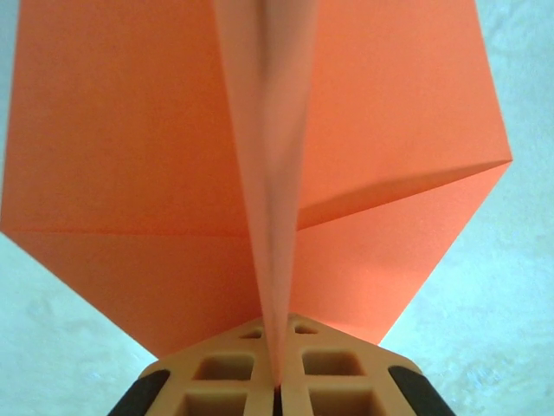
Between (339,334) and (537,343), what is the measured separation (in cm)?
18.0

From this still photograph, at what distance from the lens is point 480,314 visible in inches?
6.80

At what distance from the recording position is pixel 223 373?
2.86 inches

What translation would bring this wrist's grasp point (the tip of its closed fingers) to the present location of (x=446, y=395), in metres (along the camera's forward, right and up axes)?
(0.090, 0.095, -0.070)

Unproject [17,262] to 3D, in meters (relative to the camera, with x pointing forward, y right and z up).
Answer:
(0.119, -0.091, -0.020)

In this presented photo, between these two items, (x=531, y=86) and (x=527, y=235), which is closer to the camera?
(x=531, y=86)

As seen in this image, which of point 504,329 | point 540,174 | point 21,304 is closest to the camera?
point 21,304

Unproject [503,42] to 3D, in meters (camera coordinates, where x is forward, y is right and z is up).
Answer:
(0.134, 0.093, 0.066)

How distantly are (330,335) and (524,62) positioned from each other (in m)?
0.142

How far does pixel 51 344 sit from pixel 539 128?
22.4 cm

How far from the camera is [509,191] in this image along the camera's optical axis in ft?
0.510

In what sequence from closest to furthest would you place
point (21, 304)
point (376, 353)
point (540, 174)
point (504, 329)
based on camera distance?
point (376, 353)
point (21, 304)
point (540, 174)
point (504, 329)

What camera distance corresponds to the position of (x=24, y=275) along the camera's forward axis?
12.1 cm

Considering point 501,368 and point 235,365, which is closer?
point 235,365

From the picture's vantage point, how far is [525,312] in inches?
7.06

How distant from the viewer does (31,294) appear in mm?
123

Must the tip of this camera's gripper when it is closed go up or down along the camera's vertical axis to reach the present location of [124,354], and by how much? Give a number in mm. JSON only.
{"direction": "down", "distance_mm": 26}

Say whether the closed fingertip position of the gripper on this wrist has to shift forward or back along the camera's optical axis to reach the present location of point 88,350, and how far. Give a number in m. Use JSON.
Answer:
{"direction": "forward", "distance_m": 0.040}

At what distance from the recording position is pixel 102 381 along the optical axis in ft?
0.455

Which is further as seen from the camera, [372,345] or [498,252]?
[498,252]

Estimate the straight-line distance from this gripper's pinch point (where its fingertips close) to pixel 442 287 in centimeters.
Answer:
10.7

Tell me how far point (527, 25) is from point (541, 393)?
204 mm

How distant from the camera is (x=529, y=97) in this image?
0.471 feet

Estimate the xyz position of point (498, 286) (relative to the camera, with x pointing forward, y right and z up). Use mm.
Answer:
(170, 115, -41)

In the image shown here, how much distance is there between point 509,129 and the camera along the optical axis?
146mm

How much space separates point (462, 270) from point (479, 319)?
0.109 feet

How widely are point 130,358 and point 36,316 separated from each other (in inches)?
1.53
